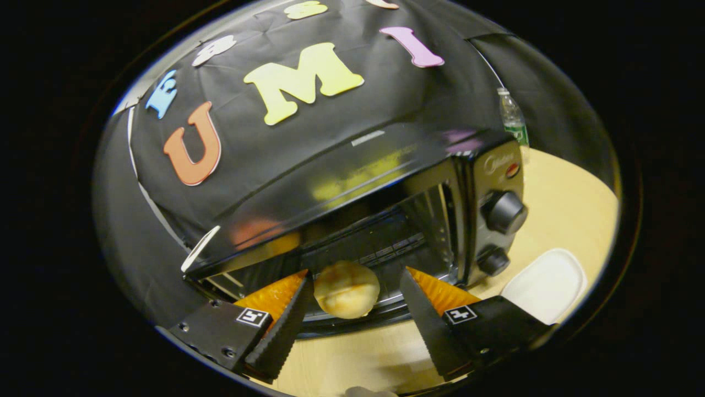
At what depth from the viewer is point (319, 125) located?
0.458 metres

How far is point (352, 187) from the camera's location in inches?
4.06

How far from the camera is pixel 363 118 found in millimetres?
464

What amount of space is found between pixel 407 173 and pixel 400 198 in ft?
0.050

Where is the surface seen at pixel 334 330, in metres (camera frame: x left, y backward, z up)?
(0.025, -0.165, -0.188)

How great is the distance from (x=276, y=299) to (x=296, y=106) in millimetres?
533

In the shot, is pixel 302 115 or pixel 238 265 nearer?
pixel 238 265

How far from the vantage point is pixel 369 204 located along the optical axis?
0.291 feet

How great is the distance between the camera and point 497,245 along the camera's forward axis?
122mm

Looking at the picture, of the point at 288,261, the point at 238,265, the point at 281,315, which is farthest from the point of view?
the point at 288,261

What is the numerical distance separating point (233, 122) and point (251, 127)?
0.270 ft

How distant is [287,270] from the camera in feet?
0.893

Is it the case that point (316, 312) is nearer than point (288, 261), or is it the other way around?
point (316, 312)

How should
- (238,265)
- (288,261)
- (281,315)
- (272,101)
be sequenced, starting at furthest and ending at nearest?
(272,101) → (288,261) → (238,265) → (281,315)

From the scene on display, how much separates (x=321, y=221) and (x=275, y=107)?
20.37 inches

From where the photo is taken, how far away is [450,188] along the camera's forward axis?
0.097 m

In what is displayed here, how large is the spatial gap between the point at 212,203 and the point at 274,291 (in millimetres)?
581

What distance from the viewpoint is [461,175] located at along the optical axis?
3.46 inches

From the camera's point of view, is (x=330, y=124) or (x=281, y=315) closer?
(x=281, y=315)

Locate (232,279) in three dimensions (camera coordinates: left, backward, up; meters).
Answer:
(0.146, -0.153, -0.106)

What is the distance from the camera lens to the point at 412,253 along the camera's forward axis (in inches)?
9.49

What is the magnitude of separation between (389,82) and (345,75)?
140mm

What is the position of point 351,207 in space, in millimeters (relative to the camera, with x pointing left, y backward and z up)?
(1, -88, -3)
